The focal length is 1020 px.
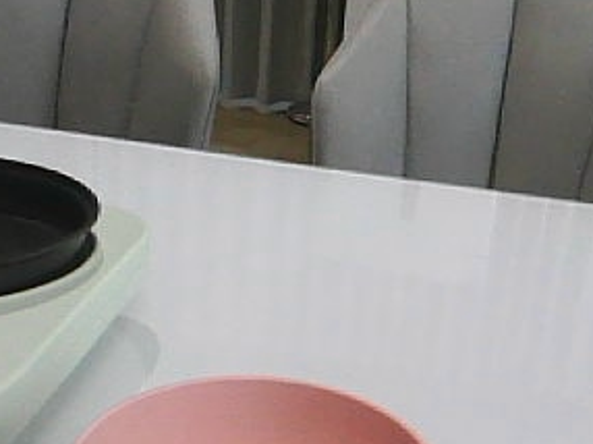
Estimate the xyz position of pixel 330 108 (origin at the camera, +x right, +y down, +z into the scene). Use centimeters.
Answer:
(4.2, -13.7, 125.7)

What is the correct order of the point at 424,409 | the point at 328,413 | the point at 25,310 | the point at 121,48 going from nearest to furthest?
1. the point at 328,413
2. the point at 25,310
3. the point at 424,409
4. the point at 121,48

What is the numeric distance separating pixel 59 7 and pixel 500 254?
2.868 ft

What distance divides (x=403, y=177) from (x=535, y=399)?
2.626 feet

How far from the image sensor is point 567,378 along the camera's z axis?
1.880ft

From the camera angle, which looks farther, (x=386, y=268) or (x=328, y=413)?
(x=386, y=268)

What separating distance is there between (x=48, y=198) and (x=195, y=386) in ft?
0.698

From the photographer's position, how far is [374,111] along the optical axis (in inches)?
50.84

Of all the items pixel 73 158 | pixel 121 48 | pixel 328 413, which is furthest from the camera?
pixel 121 48

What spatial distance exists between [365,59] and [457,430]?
2.738 feet

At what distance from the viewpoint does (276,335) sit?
59.8 cm

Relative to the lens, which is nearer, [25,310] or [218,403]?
[218,403]

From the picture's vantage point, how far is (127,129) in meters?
1.387

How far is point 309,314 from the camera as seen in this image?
2.066 ft

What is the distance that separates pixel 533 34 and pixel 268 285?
788 millimetres

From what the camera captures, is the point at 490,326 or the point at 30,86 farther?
the point at 30,86

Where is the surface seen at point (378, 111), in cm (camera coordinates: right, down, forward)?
(10.4, -13.9, 129.5)

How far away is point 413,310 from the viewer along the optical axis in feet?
2.122

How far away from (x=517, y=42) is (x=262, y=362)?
88.7 cm

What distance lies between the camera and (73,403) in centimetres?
50.4

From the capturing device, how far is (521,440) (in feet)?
1.655

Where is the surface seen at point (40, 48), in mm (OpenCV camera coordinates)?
(-342, -231, 1429)

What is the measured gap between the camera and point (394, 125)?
1313 mm
